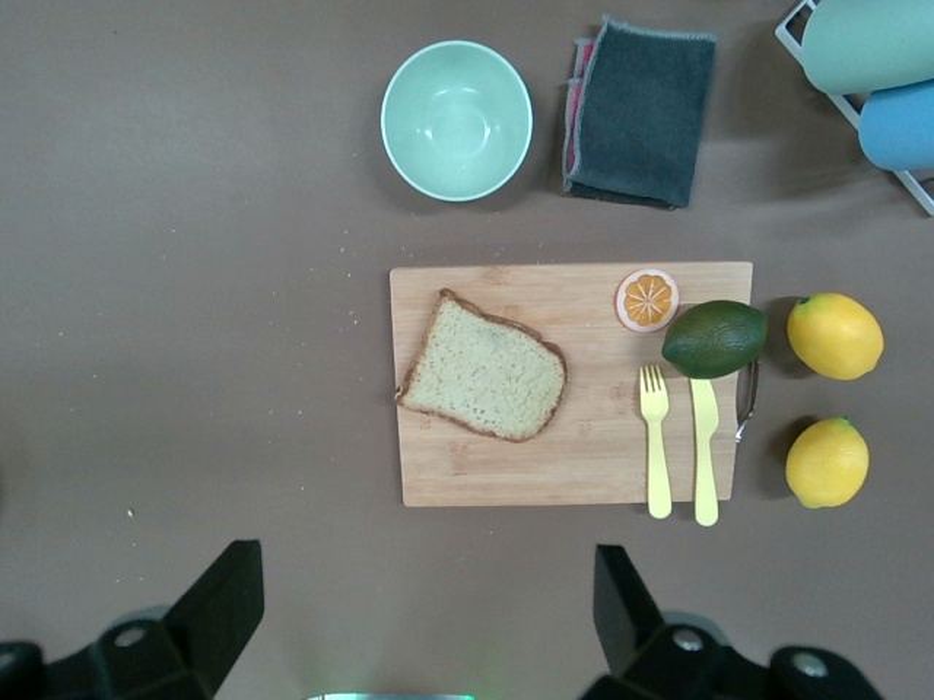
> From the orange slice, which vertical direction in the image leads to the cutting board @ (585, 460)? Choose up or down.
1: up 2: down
2
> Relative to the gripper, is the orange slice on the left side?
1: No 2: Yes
1
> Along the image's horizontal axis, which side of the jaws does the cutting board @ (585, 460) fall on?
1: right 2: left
1
